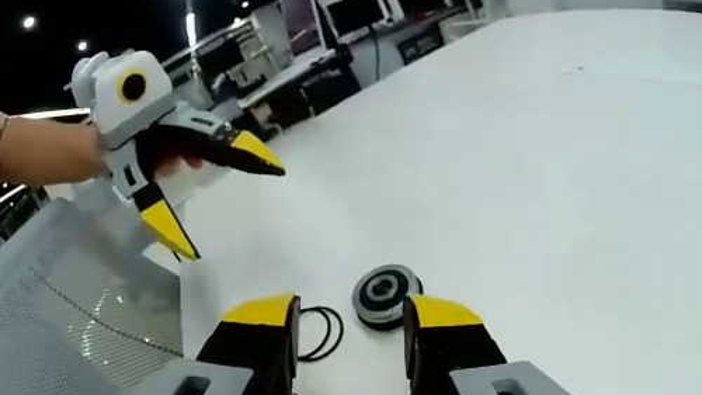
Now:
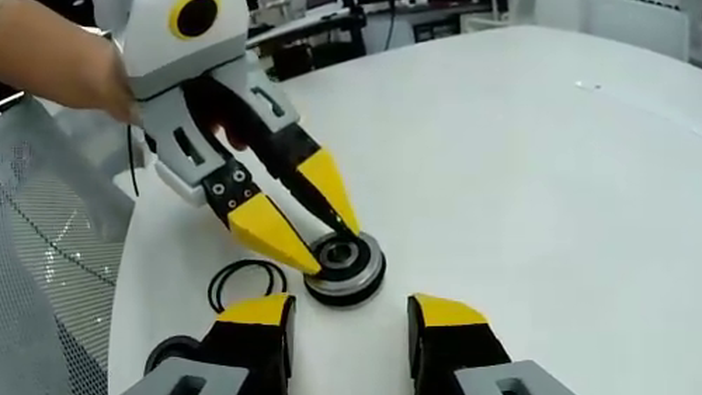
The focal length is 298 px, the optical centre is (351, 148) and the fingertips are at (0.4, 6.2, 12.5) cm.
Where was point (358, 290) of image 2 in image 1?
[401, 316]
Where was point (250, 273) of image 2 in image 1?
[310, 319]
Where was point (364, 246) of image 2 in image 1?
[402, 277]
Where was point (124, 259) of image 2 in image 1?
[182, 327]
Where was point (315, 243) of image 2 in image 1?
[361, 282]
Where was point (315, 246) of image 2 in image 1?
[361, 284]
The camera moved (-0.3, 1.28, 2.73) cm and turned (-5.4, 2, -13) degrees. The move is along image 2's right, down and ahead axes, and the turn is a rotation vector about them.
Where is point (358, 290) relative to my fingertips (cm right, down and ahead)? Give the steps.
In image 1: (401, 316)
Lens distortion: too large to triangulate
Estimated depth ≈ 12.6 cm
Right of the camera ≈ 0.3 cm
Down from the camera ≈ 6.5 cm
From the fingertips = (right, down, depth) - fingertips = (0.3, 6.5, 12.6) - (0.4, 6.2, 12.5) = (-0.1, 0.3, 0.1) cm
Would the fingertips close on that exact spot? yes
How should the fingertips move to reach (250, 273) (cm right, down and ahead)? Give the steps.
In image 1: (310, 319)
Lens distortion: too large to triangulate
Estimated depth ≈ 16.2 cm
Right of the camera ≈ -6.1 cm
Down from the camera ≈ 7.6 cm
From the fingertips = (right, down, depth) - fingertips = (-6.1, 7.6, 16.2) - (0.4, 6.2, 12.5) = (-6.5, 1.4, 3.7) cm
Would the fingertips close on that exact spot? no
